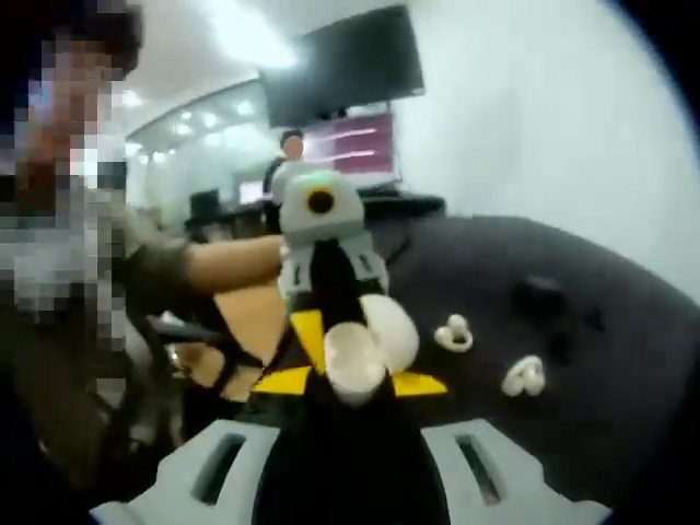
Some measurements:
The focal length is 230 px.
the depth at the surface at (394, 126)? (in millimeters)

618 mm, roughly.

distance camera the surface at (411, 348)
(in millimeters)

107 mm, roughly.

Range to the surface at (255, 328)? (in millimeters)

Approximately 1451 mm.

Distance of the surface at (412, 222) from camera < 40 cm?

No

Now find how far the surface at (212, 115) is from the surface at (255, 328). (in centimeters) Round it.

I get 247 cm.

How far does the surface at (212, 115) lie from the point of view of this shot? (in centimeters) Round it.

196 cm from the camera.

